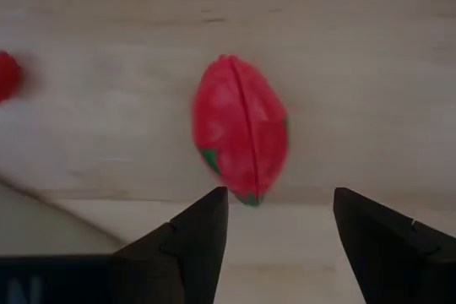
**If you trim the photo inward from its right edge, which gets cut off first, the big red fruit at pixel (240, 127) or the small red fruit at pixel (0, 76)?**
the big red fruit

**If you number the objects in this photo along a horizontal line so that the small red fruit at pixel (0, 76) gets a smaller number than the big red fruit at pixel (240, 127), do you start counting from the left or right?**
left

